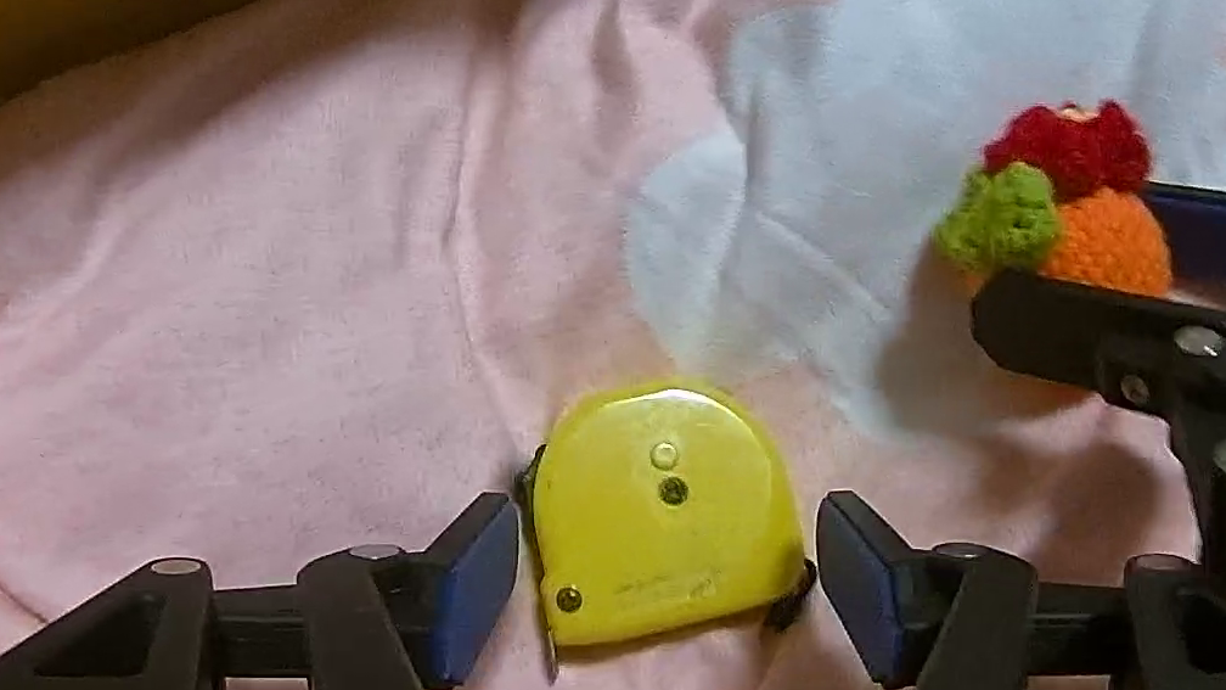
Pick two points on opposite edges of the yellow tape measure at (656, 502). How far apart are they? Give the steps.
Real size: about 4.5 cm
Edges: (633, 387), (683, 634)
Apparent size = sqrt((683 - 633)^2 + (634 - 387)^2) = 252 px
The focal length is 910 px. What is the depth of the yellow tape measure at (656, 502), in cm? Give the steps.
Depth = focal length * real size / apparent size = 910 * 4.5 / 252 = 16.2 cm
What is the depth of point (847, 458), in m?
0.175
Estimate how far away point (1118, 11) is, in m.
0.181
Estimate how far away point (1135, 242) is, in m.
0.151
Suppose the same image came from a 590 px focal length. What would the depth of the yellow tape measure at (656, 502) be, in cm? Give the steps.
Depth = focal length * real size / apparent size = 590 * 4.5 / 252 = 10.5 cm
